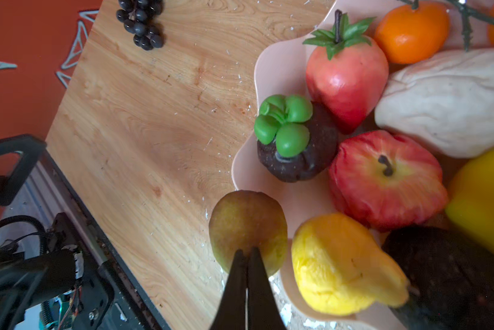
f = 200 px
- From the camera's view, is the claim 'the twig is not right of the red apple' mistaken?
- yes
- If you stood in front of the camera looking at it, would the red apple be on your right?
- no
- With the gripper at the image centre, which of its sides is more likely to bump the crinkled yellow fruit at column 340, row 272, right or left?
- right
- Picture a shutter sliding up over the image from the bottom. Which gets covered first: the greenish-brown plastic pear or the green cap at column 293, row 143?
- the greenish-brown plastic pear
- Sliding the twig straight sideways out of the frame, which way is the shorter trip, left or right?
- right
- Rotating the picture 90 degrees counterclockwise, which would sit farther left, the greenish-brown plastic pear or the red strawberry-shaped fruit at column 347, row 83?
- the red strawberry-shaped fruit
